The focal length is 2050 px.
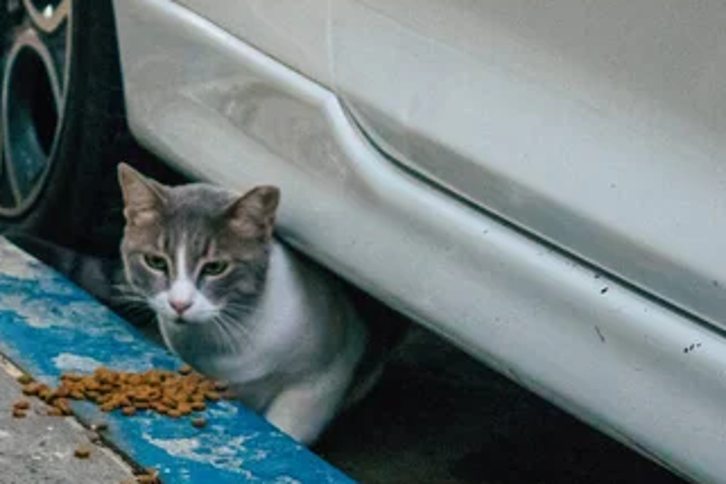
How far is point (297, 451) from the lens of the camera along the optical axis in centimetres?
305

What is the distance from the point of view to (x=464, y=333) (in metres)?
2.76

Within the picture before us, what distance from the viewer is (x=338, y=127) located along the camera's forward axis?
9.72 ft

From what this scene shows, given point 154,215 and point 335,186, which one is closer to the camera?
point 335,186

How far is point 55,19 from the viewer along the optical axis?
3.78m

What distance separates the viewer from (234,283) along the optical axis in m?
3.52

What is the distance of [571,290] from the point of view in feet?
8.31

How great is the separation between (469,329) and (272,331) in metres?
0.82

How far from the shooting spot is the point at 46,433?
9.81ft

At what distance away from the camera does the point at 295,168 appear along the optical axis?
10.3ft

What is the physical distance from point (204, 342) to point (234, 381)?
0.29ft

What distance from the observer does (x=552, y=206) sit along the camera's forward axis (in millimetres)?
2556

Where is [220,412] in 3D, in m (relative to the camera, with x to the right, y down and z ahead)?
(-0.22, 0.26, 3.18)

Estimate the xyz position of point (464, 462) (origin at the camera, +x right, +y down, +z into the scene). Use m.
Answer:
(0.18, 0.38, 3.58)

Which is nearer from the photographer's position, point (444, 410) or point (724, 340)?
point (724, 340)

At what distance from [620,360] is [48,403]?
101cm

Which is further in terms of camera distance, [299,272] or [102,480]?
[299,272]

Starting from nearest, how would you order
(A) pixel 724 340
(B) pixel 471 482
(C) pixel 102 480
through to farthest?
(A) pixel 724 340
(C) pixel 102 480
(B) pixel 471 482

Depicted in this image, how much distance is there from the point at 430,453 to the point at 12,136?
108 cm

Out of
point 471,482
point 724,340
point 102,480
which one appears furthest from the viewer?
point 471,482

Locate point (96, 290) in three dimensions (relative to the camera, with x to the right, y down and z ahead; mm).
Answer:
(-502, 91, 3844)

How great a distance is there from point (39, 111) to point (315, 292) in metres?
0.87

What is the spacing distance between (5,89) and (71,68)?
351mm
